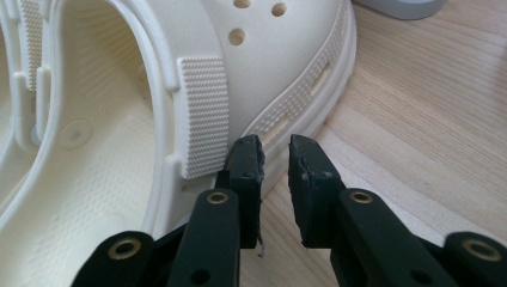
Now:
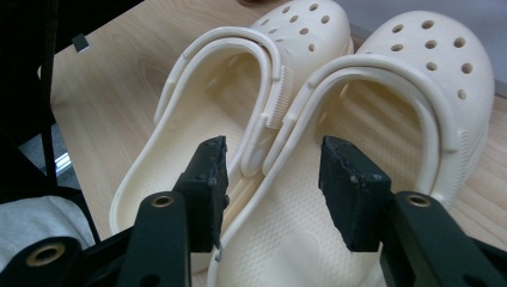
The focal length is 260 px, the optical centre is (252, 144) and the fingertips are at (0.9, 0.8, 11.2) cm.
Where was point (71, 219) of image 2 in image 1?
out of view
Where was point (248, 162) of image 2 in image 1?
[22, 138]
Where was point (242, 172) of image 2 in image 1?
[23, 150]
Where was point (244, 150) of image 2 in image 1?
[14, 124]
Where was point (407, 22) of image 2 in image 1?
out of view
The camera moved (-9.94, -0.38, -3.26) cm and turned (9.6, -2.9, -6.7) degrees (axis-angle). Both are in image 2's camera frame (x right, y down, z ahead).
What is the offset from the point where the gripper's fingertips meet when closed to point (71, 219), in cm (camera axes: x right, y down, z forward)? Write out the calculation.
Same point in image 1: out of view, so can't triangulate
Depth by eye: about 24.6 cm
Right of the camera: about -17.3 cm
Down from the camera: about 7.2 cm
Offset = (right, down, depth) - fingertips = (-17.3, 7.2, 24.6) - (0.9, 0.8, 11.2) = (-18.2, 6.4, 13.4) cm
Between the fingers? no
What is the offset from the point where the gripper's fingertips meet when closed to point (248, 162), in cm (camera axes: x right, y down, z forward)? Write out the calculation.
Same point in image 1: (22, 138)
Lens distortion: small
Without the rotation = (22, 138) rotated by (-9.6, 2.9, 6.7) degrees = (44, 156)
Shift in x = 44 - 248 = -204 px
Pixels from centre = 44 - 252 = -208 px
Depth = (focal length * move right - pixels from centre * move ahead) / shift = (260 * (-9.94) - (-208) * (-3.26)) / (-204) = (-2584.4 - 678.08) / (-204) = -3262.48 / (-204) = 16.0 cm
Right of the camera = (x - centre x) * depth / focal length = (248 - 252) * 16.0 / 260 = -0.2 cm
Down from the camera = (y - centre y) * depth / focal length = (162 - 144) * 16.0 / 260 = 1.1 cm
Offset = (right, down, depth) - fingertips = (-0.2, 1.1, 16.0) - (0.9, 0.8, 11.2) = (-1.1, 0.3, 4.8) cm
Between the fingers? no
